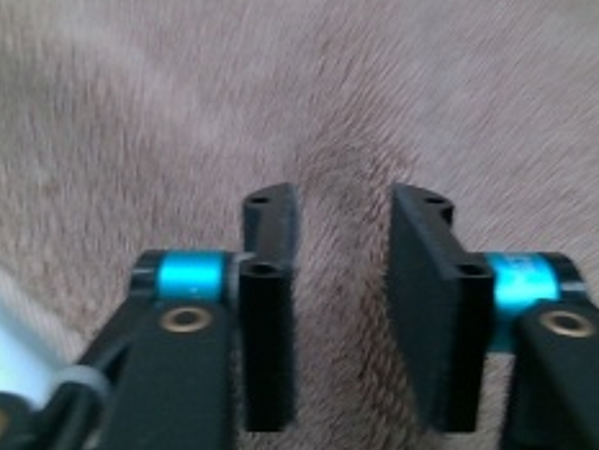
Compute the depth difference, the surface at (106, 19) minus the surface at (245, 286). Use cm. Digits only.

7

How far away does the surface at (145, 75) sit from the point where this was shot in cm? Digits only.

14

What distance separates the surface at (183, 6) from the camera in cm? Digits only.

16

Could you check which is nearer to the camera, the surface at (150, 127) or the surface at (16, 291)?

surface at (16, 291)

Can you tell how far the surface at (104, 240) is from the camera in cm? Digits only.

11

I'm wondering how far the surface at (150, 127) is from the surface at (245, 286). Use cm. Digits only.

7

Length of the straight line joining the surface at (104, 240) and the surface at (106, 19) in cm? Digits only.

7

Can you measure the surface at (145, 75) to the surface at (16, 291) in cm? Digits only.

6

